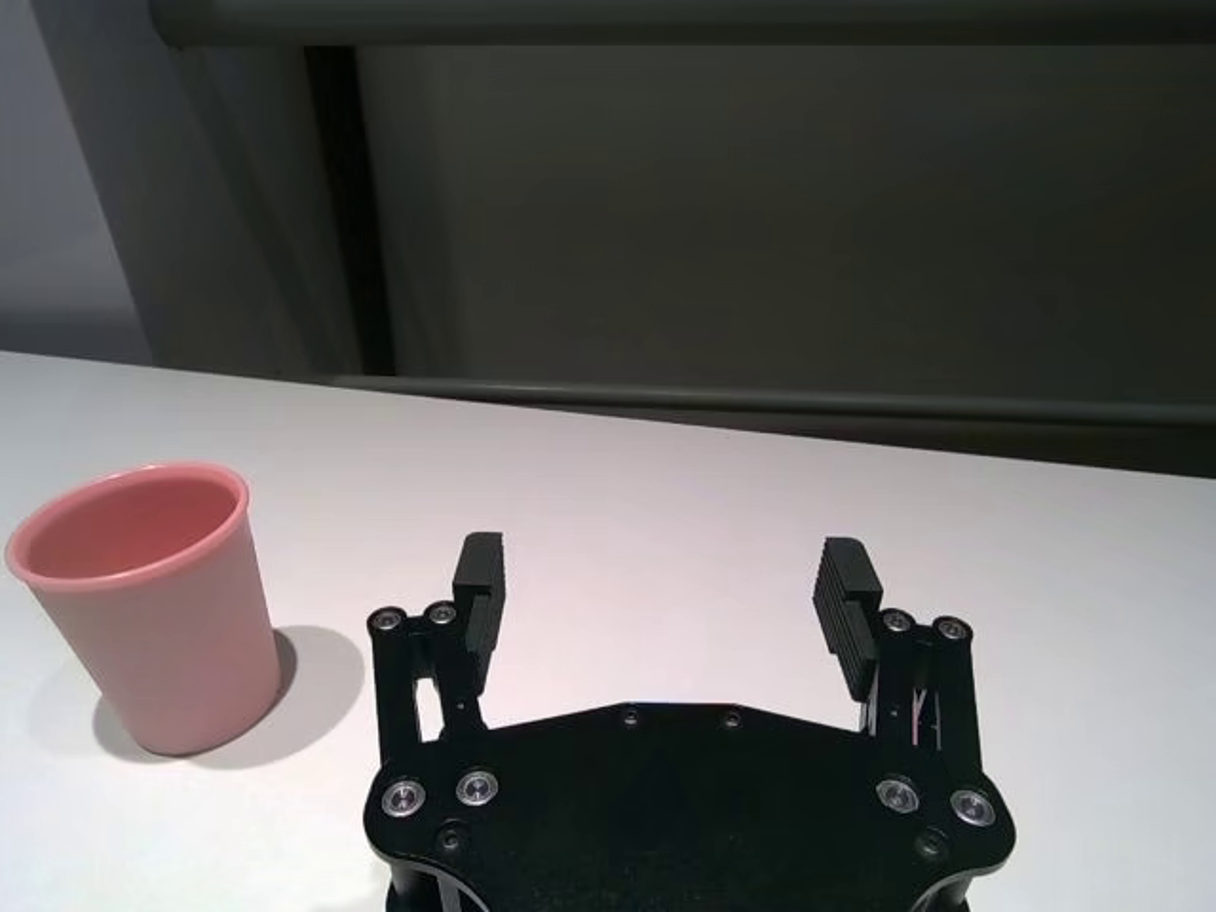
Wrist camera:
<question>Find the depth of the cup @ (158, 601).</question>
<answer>218 millimetres</answer>
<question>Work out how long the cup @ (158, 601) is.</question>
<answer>98 millimetres</answer>
